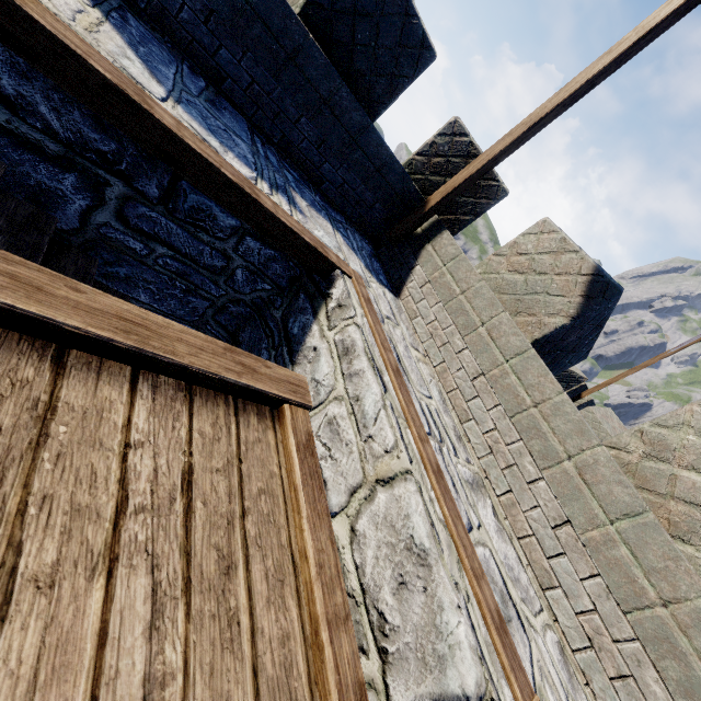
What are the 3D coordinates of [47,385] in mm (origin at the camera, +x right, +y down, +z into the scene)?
(-777, 89, 899)

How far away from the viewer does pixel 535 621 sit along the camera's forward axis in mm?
2438

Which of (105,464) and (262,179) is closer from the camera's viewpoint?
(105,464)

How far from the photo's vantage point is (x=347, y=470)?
2.56m

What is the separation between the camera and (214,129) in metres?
2.88

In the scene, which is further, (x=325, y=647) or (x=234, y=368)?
(x=234, y=368)

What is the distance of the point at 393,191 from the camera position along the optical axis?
490 centimetres

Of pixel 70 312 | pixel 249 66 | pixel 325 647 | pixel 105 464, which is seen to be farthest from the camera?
pixel 249 66

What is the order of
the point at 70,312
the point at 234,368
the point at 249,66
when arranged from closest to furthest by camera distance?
the point at 70,312 → the point at 234,368 → the point at 249,66

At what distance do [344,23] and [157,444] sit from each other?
448 cm

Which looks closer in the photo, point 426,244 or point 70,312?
point 70,312

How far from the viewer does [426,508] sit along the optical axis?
211cm

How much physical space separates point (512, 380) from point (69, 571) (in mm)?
3551

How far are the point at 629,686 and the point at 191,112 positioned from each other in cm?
515

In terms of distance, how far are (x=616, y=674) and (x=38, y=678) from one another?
11.2 ft

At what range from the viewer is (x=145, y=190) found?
8.96ft

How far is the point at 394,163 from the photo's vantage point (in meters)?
4.60

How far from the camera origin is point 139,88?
2154 mm

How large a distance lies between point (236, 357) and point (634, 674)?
3.35m

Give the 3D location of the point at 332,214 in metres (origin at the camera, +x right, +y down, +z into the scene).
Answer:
(-0.24, -1.78, 4.58)

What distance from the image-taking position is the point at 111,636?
28.8 inches

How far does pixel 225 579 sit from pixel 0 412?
690 mm

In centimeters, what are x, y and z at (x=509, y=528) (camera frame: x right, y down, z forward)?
(141, 157, 309)
